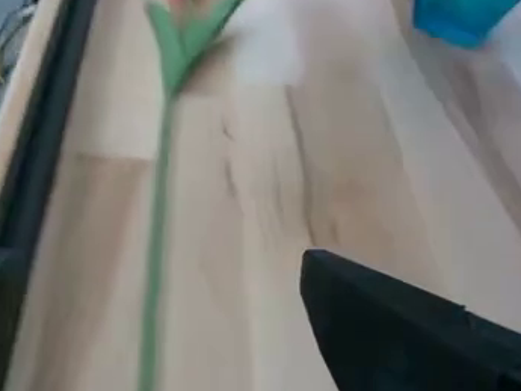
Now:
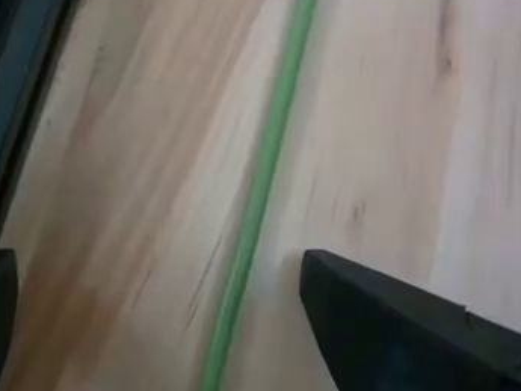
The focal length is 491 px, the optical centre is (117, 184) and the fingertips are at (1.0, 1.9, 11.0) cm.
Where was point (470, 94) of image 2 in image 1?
[246, 203]
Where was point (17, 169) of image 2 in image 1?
[31, 270]
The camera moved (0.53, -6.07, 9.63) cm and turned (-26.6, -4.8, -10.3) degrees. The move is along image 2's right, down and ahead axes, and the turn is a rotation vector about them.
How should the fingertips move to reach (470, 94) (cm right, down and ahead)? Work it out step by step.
Same point in image 1: (246, 203)
Lens distortion: small
Corrected for the turn = (246, 203) rotated by (26.6, 4.8, 10.3) degrees = (321, -9)
Parallax in x = 321 - 470 = -149 px
Pixels from centre = 321 - 117 = 204 px
Depth = (focal length × move right - pixels from centre × move ahead) / parallax = (491 × 0.53 - 204 × 9.63) / (-149) = (260.23 - 1964.52) / (-149) = -1704.29 / (-149) = 11.4 cm
Right of the camera = (x - centre x) × depth / focal length = (470 - 117) × 11.4 / 491 = 8.2 cm
Down from the camera = (y - centre y) × depth / focal length = (94 - 184) × 11.4 / 491 = -2.1 cm
From the fingertips = (right, down, depth) - fingertips = (8.2, -2.1, 11.4) - (1.0, 1.9, 11.0) = (7.2, -4.0, 0.4) cm
Would the fingertips close on that exact spot? no
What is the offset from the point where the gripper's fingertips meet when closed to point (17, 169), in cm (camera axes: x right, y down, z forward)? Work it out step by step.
Same point in image 1: (31, 270)
Lens distortion: small
Corrected for the turn = (31, 270) rotated by (26.6, 4.8, 10.3) degrees = (78, 25)
Parallax in y = 25 - 169 = -144 px
Pixels from centre = 25 - 184 = -159 px
Depth = (focal length × move down - pixels from centre × move ahead) / parallax = (491 × (-6.07) - (-159) × 9.63) / (-144) = (-2980.37 - (-1531.17)) / (-144) = -1449.2 / (-144) = 10.1 cm
Right of the camera = (x - centre x) × depth / focal length = (17 - 117) × 10.1 / 491 = -2.1 cm
Down from the camera = (y - centre y) × depth / focal length = (169 - 184) × 10.1 / 491 = -0.3 cm
From the fingertips = (right, down, depth) - fingertips = (-2.1, -0.3, 10.1) - (1.0, 1.9, 11.0) = (-3.1, -2.2, -0.9) cm
Would the fingertips close on that exact spot? no
